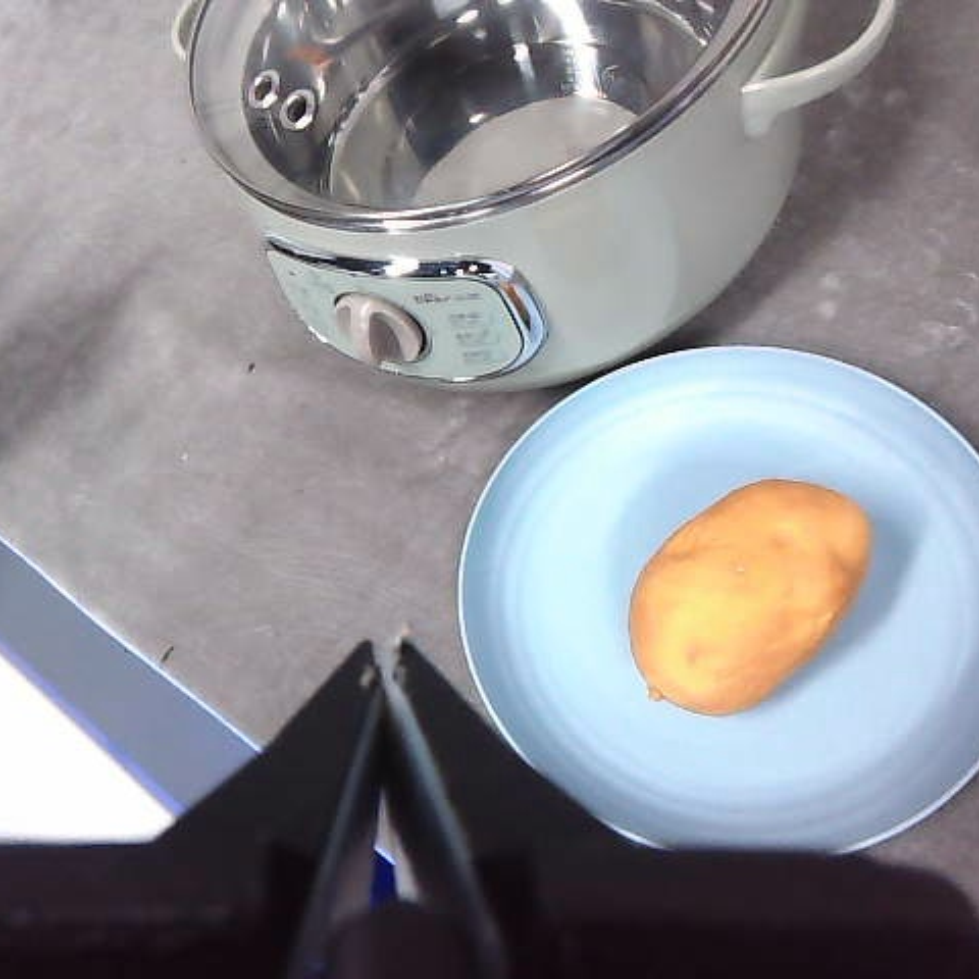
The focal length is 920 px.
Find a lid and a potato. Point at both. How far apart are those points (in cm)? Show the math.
Lid: at (331, 92), depth ≈ 45.2 cm
Potato: at (751, 592), depth ≈ 30.3 cm
Gap in the image plane ≈ 27.1 cm
Depth gap = 45.2 - 30.3 = 14.9 cm
Total distance = √(gap in the image plane² + depth gap²) = √(27.1² + 14.9²) = 30.9 cm
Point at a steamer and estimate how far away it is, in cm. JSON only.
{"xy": [676, 245], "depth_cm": 34.7}
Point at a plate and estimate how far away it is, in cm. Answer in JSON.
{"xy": [574, 531], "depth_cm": 39.2}
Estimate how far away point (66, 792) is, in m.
0.43
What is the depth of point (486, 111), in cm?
48.5
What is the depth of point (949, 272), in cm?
38.6
